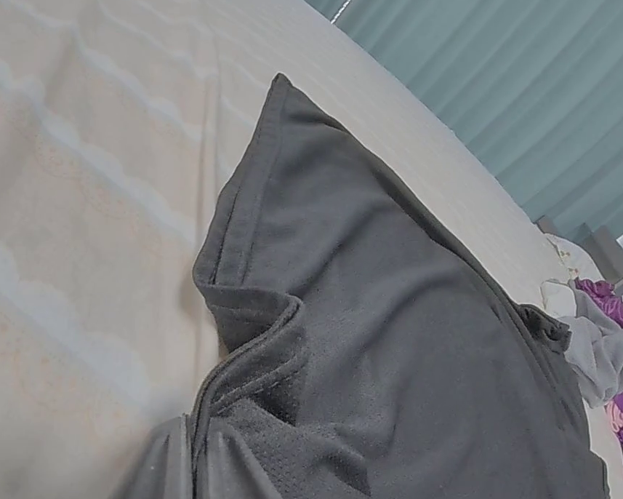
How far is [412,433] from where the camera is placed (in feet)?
0.626

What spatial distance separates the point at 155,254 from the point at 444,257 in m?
0.288

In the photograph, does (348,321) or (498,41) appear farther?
(498,41)

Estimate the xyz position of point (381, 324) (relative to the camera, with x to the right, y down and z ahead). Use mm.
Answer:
(41, 42, 221)

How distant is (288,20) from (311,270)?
2.258 feet

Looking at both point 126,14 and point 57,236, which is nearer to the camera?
point 57,236

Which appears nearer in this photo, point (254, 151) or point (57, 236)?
point (57, 236)

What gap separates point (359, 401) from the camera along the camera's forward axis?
0.177 metres

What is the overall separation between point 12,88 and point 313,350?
0.198 m

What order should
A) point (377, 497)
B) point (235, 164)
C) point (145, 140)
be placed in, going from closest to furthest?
1. point (377, 497)
2. point (145, 140)
3. point (235, 164)

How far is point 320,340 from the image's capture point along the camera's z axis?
182 millimetres

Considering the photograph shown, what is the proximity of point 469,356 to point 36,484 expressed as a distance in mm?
286

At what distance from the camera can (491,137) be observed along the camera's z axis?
160.6cm

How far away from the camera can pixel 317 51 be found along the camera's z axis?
0.650 metres

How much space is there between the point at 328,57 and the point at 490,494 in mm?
684

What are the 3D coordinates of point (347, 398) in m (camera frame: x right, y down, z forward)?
(0.019, 0.069, 0.174)

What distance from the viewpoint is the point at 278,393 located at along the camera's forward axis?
5.23 inches

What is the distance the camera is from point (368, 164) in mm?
373

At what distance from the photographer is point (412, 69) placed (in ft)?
4.952

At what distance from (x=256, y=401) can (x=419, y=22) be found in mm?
1664

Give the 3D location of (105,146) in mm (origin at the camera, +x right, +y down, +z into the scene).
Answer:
(-101, -53, 165)

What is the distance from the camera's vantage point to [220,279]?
16.1cm

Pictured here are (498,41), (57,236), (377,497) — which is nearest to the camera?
(57,236)
